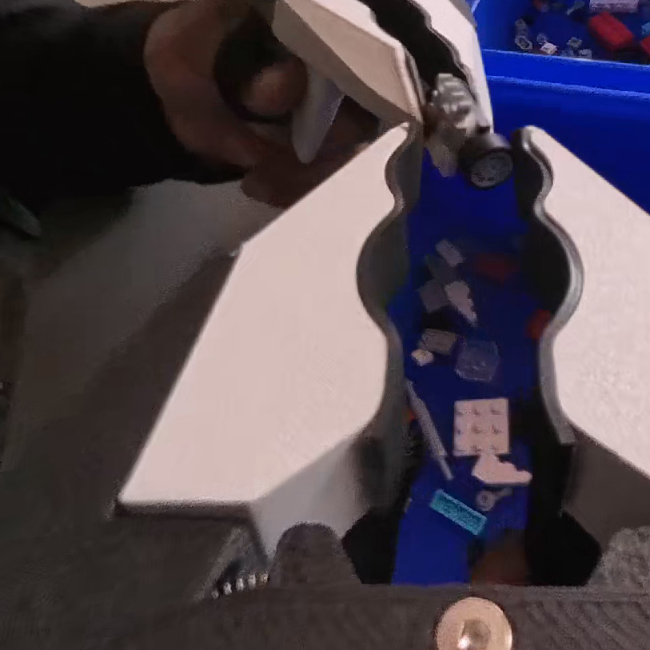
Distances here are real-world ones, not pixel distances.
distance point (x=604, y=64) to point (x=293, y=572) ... 24 cm
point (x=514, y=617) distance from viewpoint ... 6 cm
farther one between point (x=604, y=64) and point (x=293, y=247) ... point (x=604, y=64)
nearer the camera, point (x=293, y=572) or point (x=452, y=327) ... point (x=293, y=572)
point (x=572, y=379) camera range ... 8 cm
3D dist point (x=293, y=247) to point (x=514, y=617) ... 6 cm
